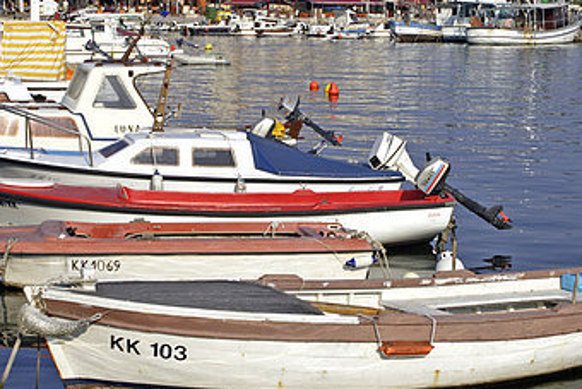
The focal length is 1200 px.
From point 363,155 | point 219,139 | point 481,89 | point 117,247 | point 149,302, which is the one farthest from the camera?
point 481,89

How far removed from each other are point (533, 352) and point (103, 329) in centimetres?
489

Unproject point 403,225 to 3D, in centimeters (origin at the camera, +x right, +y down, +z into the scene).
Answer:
(185, 51, 1977)

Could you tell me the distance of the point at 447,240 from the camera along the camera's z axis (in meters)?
21.6

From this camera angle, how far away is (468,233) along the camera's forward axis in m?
22.9

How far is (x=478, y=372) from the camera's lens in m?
13.6

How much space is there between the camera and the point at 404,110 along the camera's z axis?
46798mm

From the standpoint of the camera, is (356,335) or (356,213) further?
(356,213)

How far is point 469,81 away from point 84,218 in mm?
47497

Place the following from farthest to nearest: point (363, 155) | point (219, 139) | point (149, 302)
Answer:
point (363, 155) > point (219, 139) > point (149, 302)

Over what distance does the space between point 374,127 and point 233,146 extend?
20.9m

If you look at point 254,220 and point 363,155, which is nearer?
point 254,220

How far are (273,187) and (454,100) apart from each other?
33.5 metres

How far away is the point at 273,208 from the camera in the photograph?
1878 centimetres

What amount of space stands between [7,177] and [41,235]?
14.3 feet

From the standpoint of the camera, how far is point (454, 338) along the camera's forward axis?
13210mm

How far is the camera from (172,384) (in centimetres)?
1301

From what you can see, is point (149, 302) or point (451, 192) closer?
point (149, 302)

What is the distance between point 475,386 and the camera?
546 inches

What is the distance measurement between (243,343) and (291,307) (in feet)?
2.55

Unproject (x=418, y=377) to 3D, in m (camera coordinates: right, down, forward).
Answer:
(1.42, 2.04, 13.39)

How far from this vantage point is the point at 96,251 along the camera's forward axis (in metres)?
16.5

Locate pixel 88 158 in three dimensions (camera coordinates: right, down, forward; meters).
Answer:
(-3.53, -0.63, 20.92)
